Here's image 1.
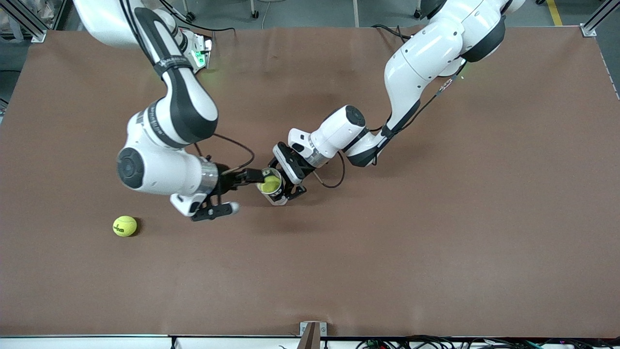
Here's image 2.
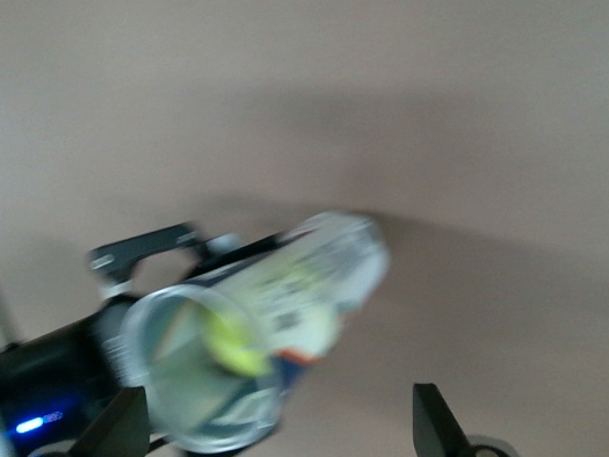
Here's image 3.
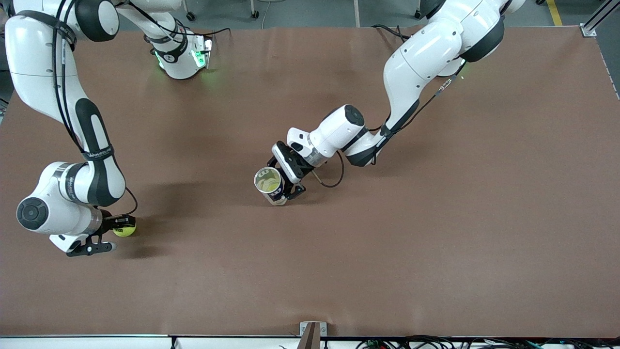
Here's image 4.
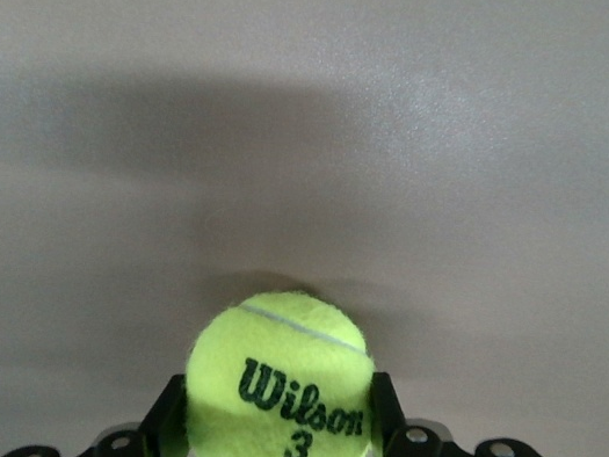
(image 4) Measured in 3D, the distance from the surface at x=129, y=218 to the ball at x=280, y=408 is 90 millimeters.
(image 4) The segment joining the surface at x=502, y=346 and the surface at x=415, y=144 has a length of 90 millimeters.
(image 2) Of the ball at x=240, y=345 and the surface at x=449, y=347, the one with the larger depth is the surface at x=449, y=347.
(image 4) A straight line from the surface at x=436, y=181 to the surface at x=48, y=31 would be 144 millimeters long.
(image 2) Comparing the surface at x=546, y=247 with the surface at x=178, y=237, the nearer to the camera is the surface at x=178, y=237.
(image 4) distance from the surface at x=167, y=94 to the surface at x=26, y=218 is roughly 70 millimeters
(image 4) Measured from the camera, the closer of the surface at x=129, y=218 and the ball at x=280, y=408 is the ball at x=280, y=408.
